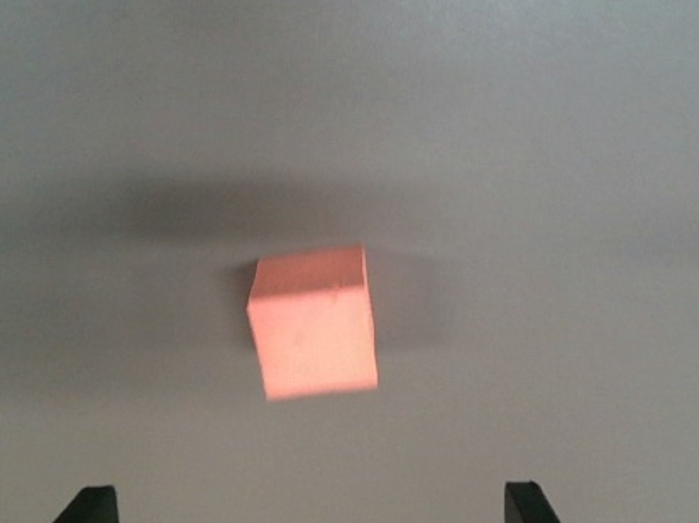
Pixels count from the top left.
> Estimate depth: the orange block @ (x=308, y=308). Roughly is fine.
Roughly 0.34 meters.
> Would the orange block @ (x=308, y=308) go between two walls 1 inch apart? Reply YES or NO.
NO
